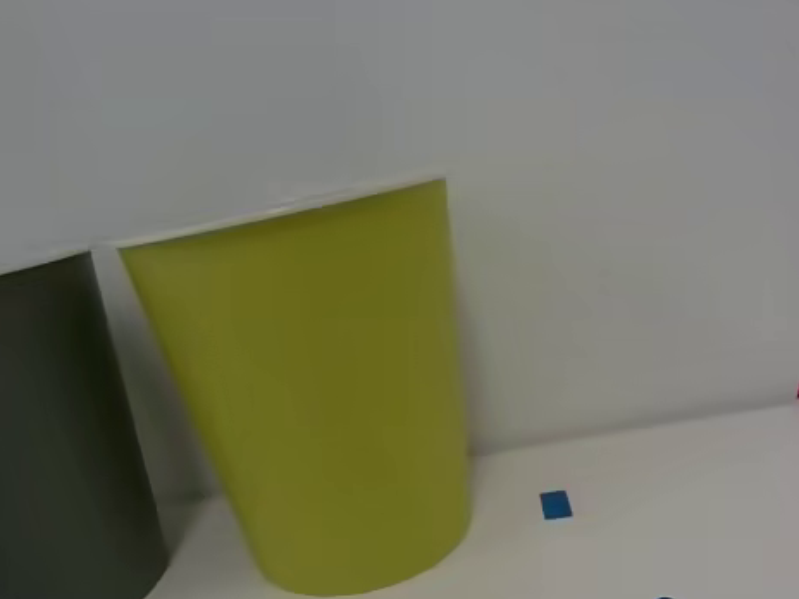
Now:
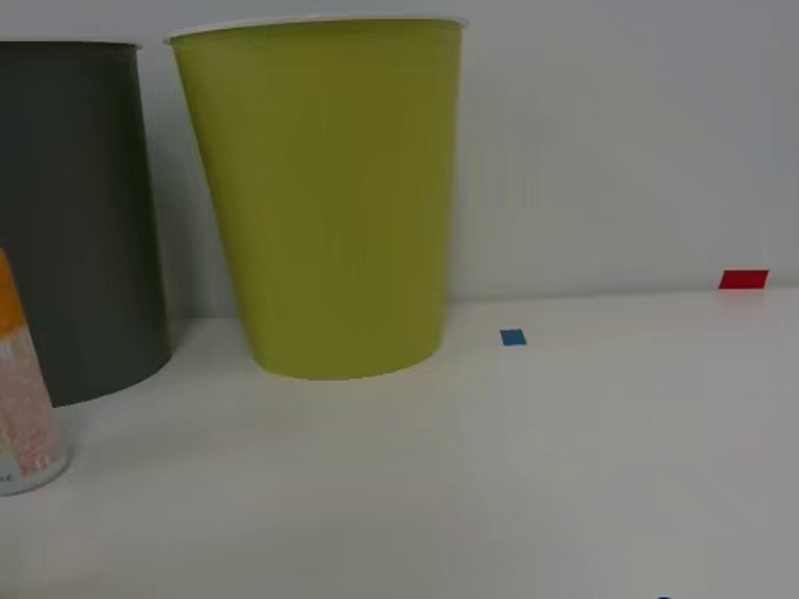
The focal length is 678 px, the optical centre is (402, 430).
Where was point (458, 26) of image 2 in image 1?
[440, 184]
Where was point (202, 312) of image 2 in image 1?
[210, 490]
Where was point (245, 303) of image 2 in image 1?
[239, 510]
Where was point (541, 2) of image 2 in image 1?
[540, 123]
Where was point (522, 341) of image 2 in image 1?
[566, 510]
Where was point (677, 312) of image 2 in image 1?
[750, 442]
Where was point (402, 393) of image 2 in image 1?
out of view
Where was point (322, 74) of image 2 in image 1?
[283, 273]
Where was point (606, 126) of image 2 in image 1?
[635, 241]
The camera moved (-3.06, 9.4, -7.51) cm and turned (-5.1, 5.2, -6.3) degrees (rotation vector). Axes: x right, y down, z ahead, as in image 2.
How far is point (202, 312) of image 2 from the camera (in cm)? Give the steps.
Match in image 1: (210, 490)
Lens distortion: small
Without the rotation = (210, 490) rotated by (5.1, -5.2, 6.3) degrees = (140, 405)
Disparity in y = 405 − 312 = 93 px
Pixels from centre = 405 − 430 = -25 px
Depth = (focal length × move down − pixels from centre × move ahead) ÷ disparity = (678 × 9.4 − (-25) × (-7.51)) ÷ 93 = (6373.2 − 187.75) ÷ 93 = 6185.45 ÷ 93 = 66.5 cm
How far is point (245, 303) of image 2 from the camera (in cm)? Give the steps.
Match in image 1: (239, 510)
Lens distortion: small
Without the rotation = (239, 510) rotated by (5.1, -5.2, 6.3) degrees = (169, 429)
Disparity in y = 429 − 303 = 126 px
Pixels from centre = 429 − 430 = -1 px
Depth = (focal length × move down − pixels from centre × move ahead) ÷ disparity = (678 × 9.4 − (-1) × (-7.51)) ÷ 126 = (6373.2 − 7.51) ÷ 126 = 6365.69 ÷ 126 = 50.5 cm
